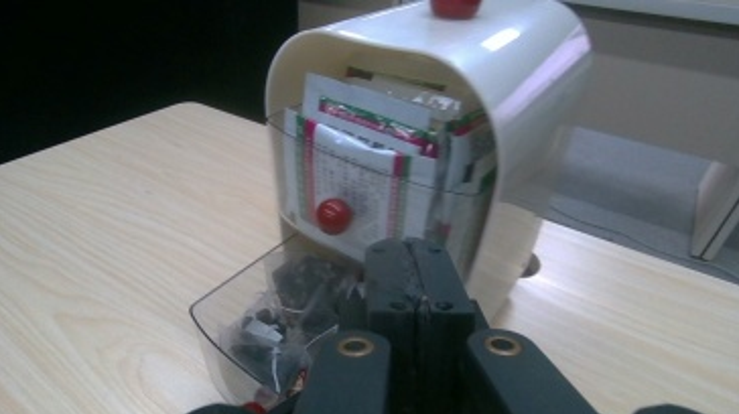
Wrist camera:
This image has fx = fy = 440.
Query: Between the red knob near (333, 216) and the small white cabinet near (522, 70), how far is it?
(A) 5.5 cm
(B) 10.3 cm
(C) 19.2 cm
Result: B
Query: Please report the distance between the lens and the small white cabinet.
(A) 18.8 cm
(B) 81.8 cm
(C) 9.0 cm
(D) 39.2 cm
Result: A
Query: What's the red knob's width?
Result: 1.7 cm
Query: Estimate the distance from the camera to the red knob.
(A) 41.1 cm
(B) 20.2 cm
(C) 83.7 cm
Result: B
